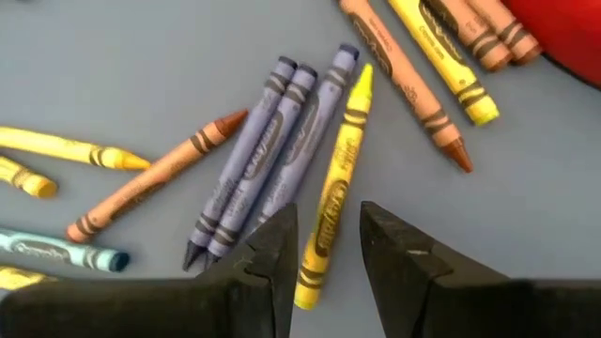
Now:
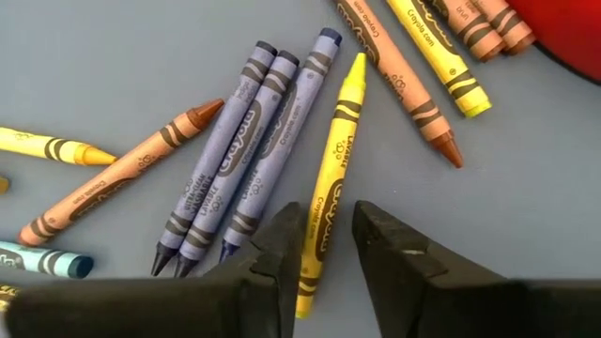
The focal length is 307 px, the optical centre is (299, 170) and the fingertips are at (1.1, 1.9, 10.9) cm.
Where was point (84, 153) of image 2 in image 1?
[123, 159]
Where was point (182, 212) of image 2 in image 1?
[210, 213]
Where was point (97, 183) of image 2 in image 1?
[134, 186]
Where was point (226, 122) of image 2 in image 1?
[251, 130]
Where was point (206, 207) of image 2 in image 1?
[232, 208]
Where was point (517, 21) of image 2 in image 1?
[524, 33]
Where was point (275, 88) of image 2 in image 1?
[296, 99]
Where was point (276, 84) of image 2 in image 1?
[297, 95]
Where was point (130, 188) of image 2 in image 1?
[163, 191]
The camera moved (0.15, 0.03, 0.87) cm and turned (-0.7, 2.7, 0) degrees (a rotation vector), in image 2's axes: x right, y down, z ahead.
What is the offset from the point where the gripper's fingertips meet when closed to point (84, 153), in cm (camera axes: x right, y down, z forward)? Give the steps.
In image 1: (123, 159)
Lens distortion: small
With the camera's turn undone = (123, 159) rotated by (0.7, -2.7, 0) degrees = (103, 155)
Disparity in x = 103 − 84 = 19 px
Pixels from centre = 103 − 299 = -196 px
Depth = (focal length × move right − pixels from centre × move ahead) / disparity = (307 × 0.15 − (-196) × 0.87) / 19 = (46.05 − (-170.52)) / 19 = 216.57 / 19 = 11.4 cm
Right of the camera = (x − centre x) × depth / focal length = (84 − 299) × 11.4 / 307 = -8.0 cm
Down from the camera = (y − centre y) × depth / focal length = (153 − 170) × 11.4 / 307 = -0.6 cm
From the fingertips = (right, down, depth) − fingertips = (-8.0, -0.6, 11.4) − (1.1, 1.9, 10.9) = (-9.1, -2.5, 0.5) cm
Would closing now pinch that exact spot? no
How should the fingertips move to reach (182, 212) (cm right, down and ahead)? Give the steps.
In image 1: (210, 213)
Lens distortion: small
With the camera's turn undone = (210, 213) rotated by (0.7, -2.7, 0) degrees = (194, 210)
Disparity in x = 194 − 182 = 12 px
Pixels from centre = 194 − 299 = -105 px
Depth = (focal length × move right − pixels from centre × move ahead) / disparity = (307 × 0.15 − (-105) × 0.87) / 12 = (46.05 − (-91.35)) / 12 = 137.4 / 12 = 11.5 cm
Right of the camera = (x − centre x) × depth / focal length = (182 − 299) × 11.5 / 307 = -4.4 cm
Down from the camera = (y − centre y) × depth / focal length = (212 − 170) × 11.5 / 307 = 1.6 cm
From the fingertips = (right, down, depth) − fingertips = (-4.4, 1.6, 11.5) − (1.1, 1.9, 10.9) = (-5.5, -0.3, 0.6) cm
Would closing now pinch that exact spot? no
